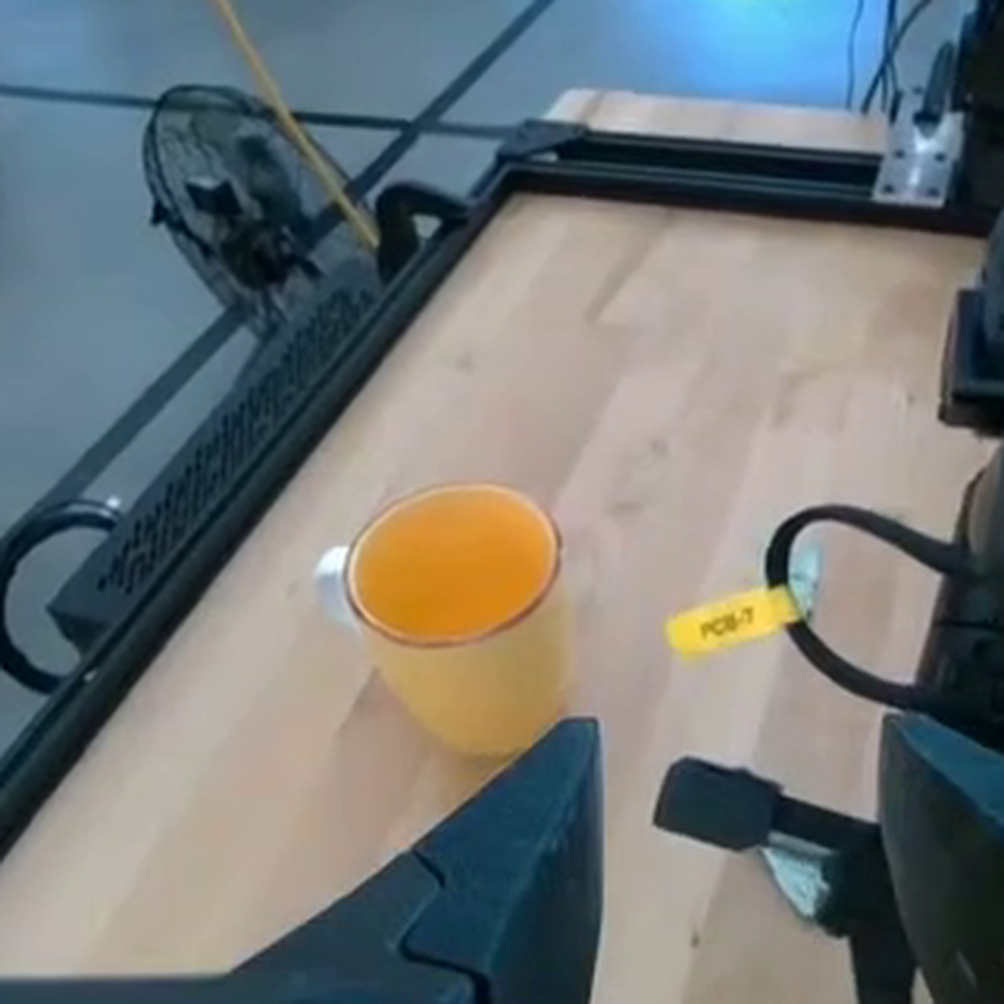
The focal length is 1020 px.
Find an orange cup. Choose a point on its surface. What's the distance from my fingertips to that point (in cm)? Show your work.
Where the fingertips would meet: at (733, 749), depth ≈ 11.0 cm
Orange cup: at (439, 580), depth ≈ 43.0 cm
Forward = object depth - fingertip depth = 43.0 - 11.0 = 32.0 cm
Right of the fingertips ≈ -9.5 cm
Down from the fingertips ≈ -1.6 cm
Distance = sqrt(forward^2 + right^2 + down^2) = sqrt(32.0^2 + (-9.5)^2 + (-1.6)^2) = 33.4 cm
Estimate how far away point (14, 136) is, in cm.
286.9
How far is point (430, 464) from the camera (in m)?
0.588
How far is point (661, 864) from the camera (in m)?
0.415
